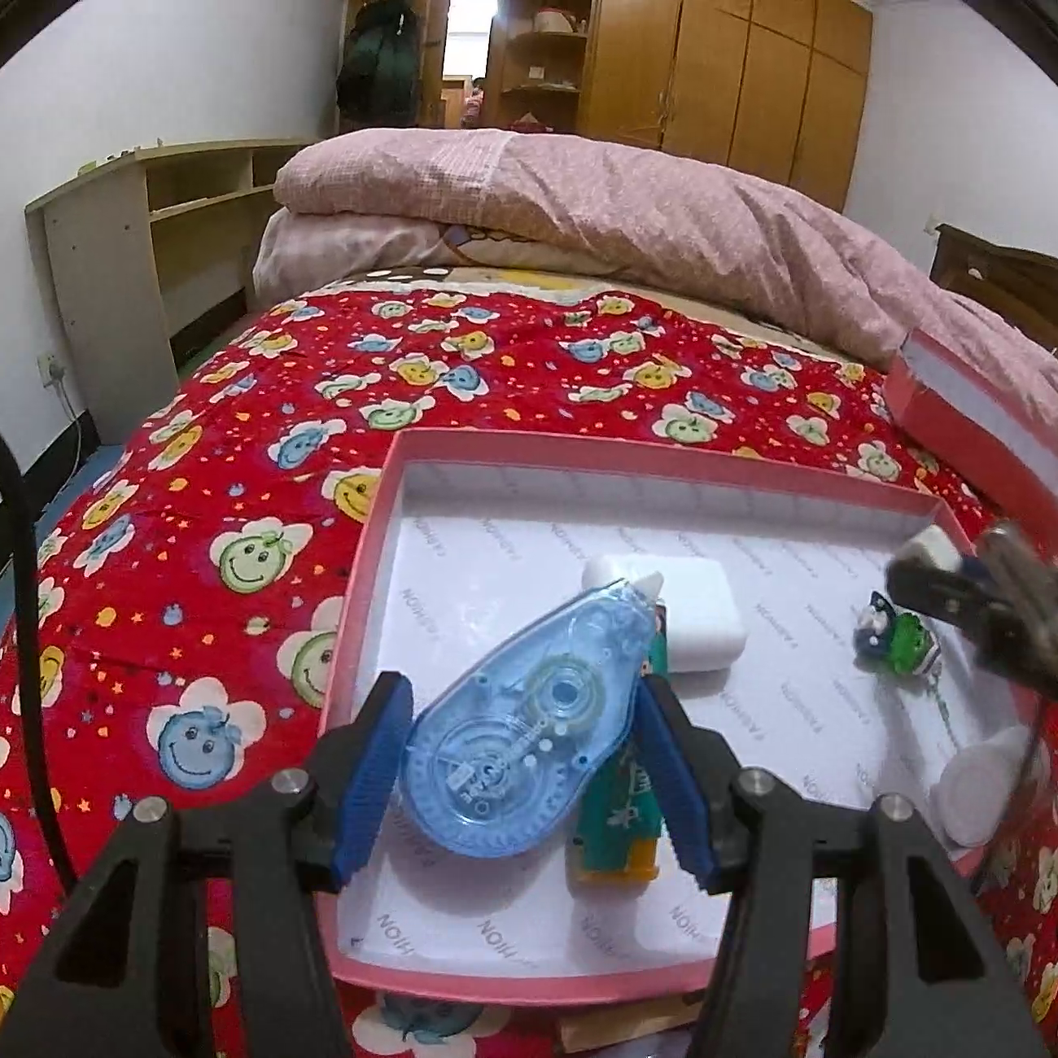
Question: Any idea how wide the blue tape dispenser is?
(A) 1.4 inches (B) 0.7 inches (C) 2.8 inches (D) 5.4 inches
Answer: A

Question: Estimate how far from the lens the pink quilt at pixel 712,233 is.
(A) 33.9 inches (B) 20.8 inches
Answer: B

Question: Distance of the red flowered bedspread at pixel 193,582 from the lens?
(A) 11.2 inches (B) 6.2 inches (C) 3.4 inches (D) 20.5 inches
Answer: B

Question: Any idea how far the blue tape dispenser at pixel 509,747 is from the pink quilt at pixel 712,233?
(A) 27.1 inches (B) 53.4 inches
Answer: A

